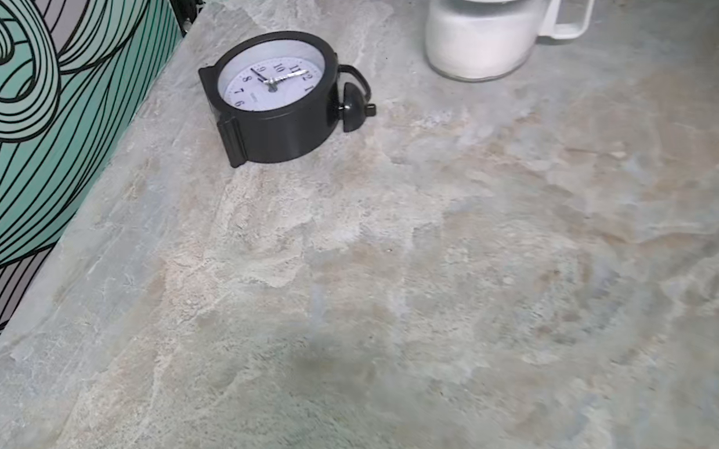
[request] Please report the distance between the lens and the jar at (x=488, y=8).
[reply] Roughly 12.3 inches
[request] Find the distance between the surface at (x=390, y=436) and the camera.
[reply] Roughly 7.8 inches
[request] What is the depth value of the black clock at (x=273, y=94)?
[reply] Roughly 11.9 inches
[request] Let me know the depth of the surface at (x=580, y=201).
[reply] Roughly 11.1 inches
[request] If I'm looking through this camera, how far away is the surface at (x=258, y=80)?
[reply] Roughly 12.3 inches
